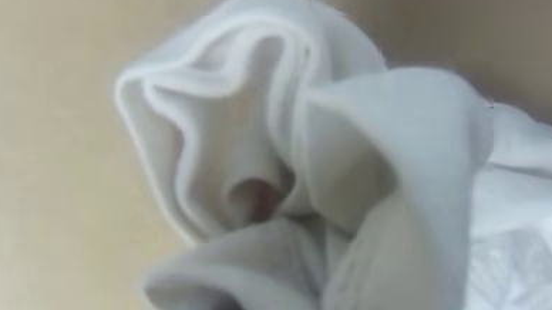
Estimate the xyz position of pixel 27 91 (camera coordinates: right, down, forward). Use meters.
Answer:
(-0.095, -0.025, 0.169)

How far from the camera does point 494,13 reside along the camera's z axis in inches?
11.97

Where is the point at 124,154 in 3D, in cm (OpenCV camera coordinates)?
(-6.0, -0.1, 18.9)

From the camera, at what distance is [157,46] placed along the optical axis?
19.4 centimetres

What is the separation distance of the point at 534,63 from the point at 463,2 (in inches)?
3.62

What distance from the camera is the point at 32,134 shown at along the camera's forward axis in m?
0.170

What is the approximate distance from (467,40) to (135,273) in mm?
237

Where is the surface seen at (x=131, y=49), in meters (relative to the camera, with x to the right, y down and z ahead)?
(-0.058, -0.043, 0.189)

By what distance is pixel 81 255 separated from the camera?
181 millimetres

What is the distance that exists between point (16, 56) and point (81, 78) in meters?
0.028

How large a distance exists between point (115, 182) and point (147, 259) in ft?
0.112

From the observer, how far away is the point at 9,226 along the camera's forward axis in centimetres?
16.6

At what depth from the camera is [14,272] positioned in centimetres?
16.7

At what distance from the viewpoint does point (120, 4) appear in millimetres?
186

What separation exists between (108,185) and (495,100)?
0.249 m

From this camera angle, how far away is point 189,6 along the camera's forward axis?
7.90 inches

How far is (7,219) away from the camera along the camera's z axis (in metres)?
0.166
